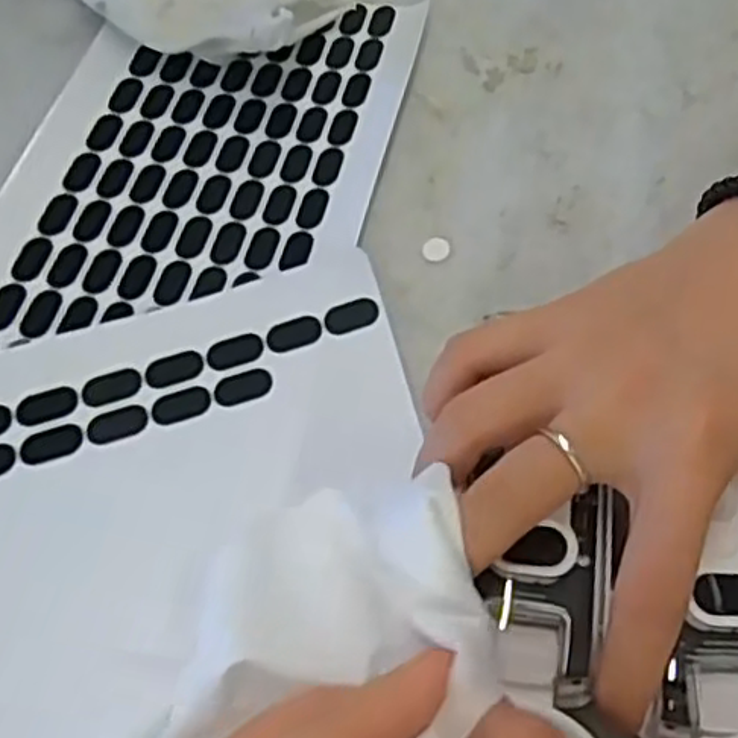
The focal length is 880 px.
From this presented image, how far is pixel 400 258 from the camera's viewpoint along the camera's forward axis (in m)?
0.320

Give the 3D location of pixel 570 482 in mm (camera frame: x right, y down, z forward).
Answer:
(51, 28, 221)

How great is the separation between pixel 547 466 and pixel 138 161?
0.700 ft

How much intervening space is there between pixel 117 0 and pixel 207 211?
0.104 metres

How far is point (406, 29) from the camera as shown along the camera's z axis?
364 millimetres

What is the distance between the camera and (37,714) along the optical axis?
0.268 m

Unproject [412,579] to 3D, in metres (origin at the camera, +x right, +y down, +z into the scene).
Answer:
(0.012, 0.047, 0.215)

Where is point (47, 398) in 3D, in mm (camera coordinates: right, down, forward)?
(-98, 6, 309)

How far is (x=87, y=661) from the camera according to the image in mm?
274

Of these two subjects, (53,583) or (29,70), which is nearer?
(53,583)

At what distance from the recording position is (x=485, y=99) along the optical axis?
1.149 ft

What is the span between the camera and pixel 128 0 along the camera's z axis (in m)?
0.365

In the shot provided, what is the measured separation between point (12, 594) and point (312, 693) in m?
0.120

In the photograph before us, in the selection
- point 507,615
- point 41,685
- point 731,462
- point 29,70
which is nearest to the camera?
point 731,462

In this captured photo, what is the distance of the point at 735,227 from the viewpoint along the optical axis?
0.246m

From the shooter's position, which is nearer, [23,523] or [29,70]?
[23,523]

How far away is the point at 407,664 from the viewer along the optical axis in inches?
8.00

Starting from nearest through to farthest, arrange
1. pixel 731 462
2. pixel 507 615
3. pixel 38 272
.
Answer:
1. pixel 731 462
2. pixel 507 615
3. pixel 38 272

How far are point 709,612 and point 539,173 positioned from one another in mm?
175

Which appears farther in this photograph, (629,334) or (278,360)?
(278,360)

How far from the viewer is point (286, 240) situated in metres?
0.329

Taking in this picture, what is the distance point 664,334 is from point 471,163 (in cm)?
13.6

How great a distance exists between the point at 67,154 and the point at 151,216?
0.047 meters
